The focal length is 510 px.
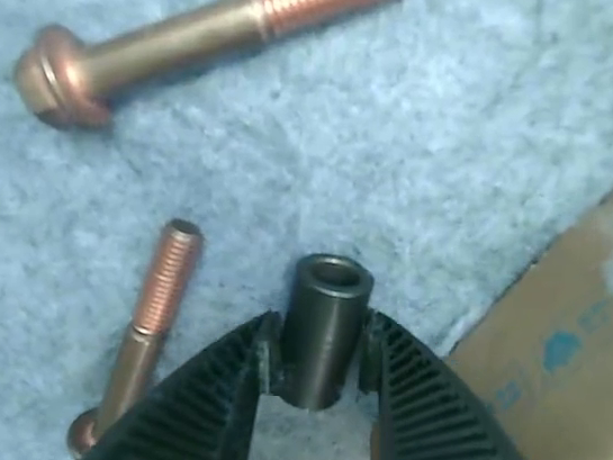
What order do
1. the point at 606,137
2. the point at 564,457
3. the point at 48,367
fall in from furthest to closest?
1. the point at 48,367
2. the point at 606,137
3. the point at 564,457

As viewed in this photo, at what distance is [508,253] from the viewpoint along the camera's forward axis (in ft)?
0.39

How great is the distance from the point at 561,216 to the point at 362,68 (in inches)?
2.19

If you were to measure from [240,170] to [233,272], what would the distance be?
2.6cm

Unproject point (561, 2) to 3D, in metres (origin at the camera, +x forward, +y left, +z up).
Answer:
(0.096, -0.048, 0.043)

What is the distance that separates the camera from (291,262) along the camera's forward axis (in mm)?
122

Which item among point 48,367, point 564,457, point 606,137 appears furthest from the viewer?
point 48,367

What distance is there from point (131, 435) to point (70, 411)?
7.5cm

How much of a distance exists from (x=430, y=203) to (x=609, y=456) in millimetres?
58

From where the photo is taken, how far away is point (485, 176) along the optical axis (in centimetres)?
11.0

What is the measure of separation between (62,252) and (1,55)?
1.79 inches

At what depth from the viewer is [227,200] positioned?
117 millimetres

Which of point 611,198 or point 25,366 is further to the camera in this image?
point 25,366

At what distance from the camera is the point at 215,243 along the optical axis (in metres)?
0.12

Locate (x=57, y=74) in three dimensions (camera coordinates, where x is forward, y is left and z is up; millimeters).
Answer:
(93, 45, 28)

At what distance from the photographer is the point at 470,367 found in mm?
117

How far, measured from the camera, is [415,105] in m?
0.10

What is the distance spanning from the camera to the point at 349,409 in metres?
0.14

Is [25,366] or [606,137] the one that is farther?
[25,366]

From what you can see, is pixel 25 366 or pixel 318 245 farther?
pixel 25 366

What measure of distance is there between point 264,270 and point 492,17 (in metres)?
0.07

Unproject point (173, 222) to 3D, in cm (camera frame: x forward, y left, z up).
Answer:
(11.7, 3.0, 0.2)

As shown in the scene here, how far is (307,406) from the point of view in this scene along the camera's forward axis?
11.8 cm
